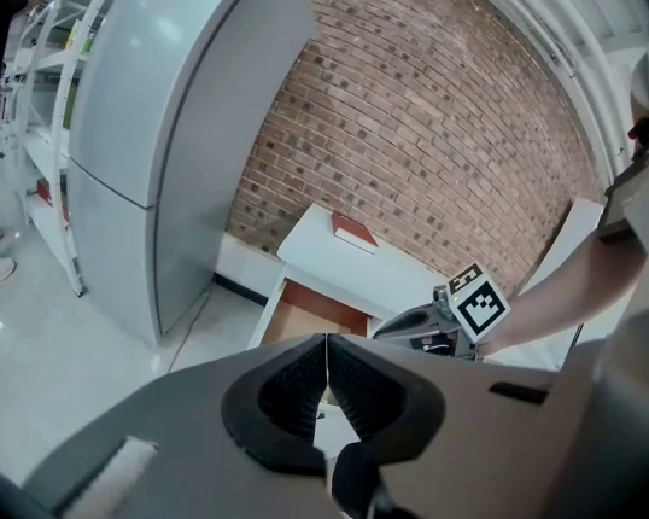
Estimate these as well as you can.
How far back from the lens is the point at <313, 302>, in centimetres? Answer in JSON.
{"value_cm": 57.7}
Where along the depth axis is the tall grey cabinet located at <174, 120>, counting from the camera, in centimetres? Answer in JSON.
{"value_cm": 26.5}
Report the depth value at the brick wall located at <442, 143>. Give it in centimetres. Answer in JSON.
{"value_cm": 72.8}
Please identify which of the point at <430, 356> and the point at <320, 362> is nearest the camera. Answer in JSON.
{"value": "point at <430, 356>"}
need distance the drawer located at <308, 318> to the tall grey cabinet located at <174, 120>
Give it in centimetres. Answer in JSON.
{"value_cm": 65.7}
